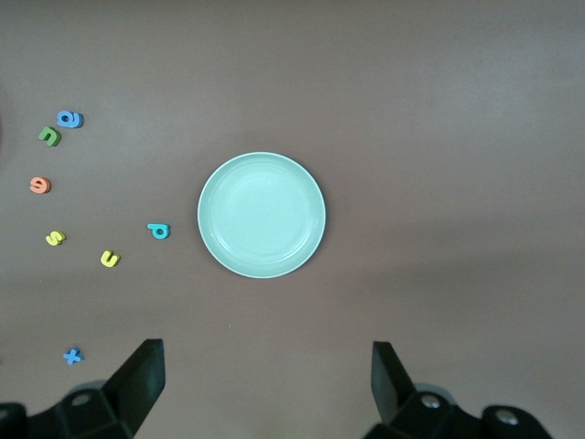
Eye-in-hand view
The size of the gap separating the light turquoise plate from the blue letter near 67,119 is 8.4 inches.
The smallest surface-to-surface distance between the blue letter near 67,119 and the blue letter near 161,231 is 7.1 inches.
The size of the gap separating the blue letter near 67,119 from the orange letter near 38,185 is 3.4 inches.
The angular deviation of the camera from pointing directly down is 9°.
